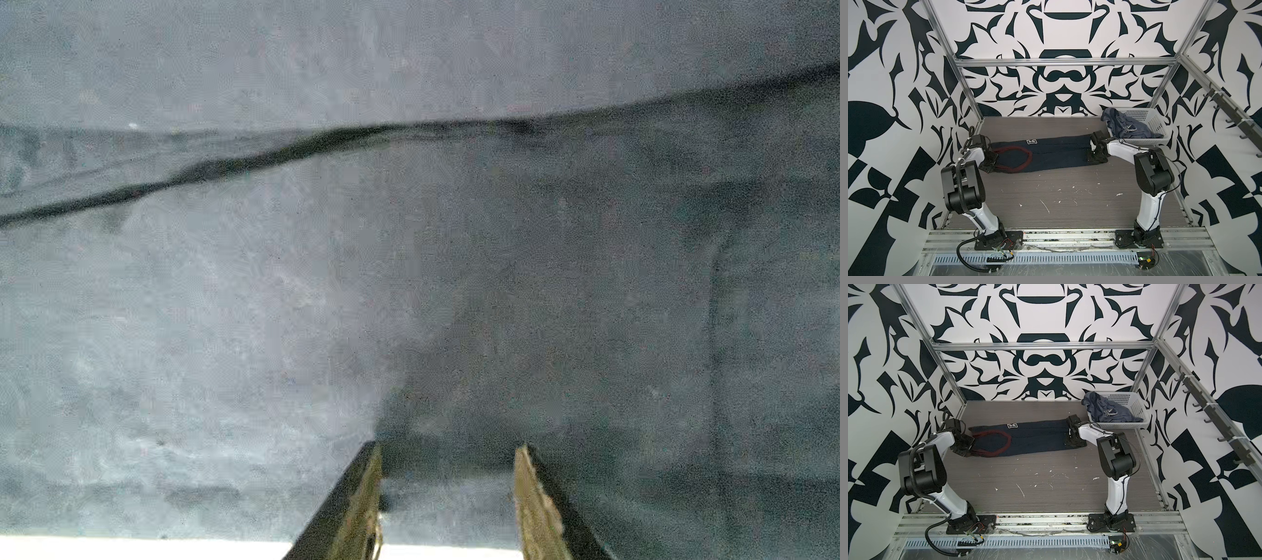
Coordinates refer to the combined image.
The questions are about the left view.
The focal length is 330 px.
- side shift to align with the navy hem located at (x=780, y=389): 3.2 in to the right
